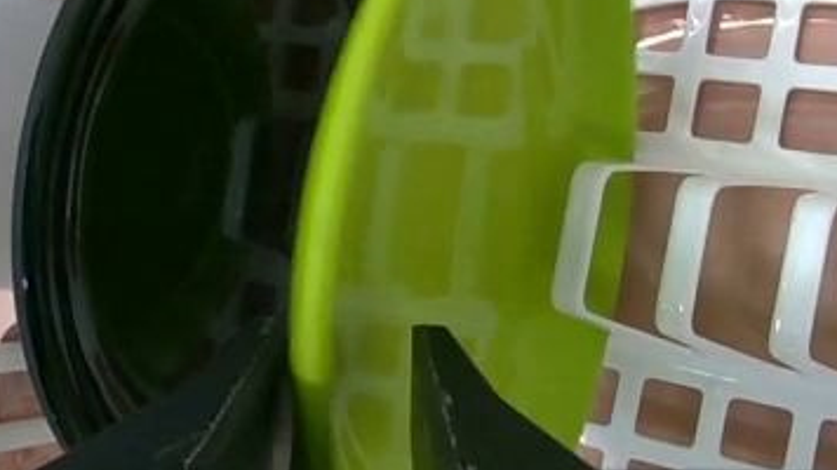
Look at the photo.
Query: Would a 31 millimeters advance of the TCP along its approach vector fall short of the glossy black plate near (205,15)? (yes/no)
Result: yes
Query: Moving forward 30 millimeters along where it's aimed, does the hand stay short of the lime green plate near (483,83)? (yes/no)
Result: yes
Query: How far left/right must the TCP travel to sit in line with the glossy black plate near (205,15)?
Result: 27 millimeters left
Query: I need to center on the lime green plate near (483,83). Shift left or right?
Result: right
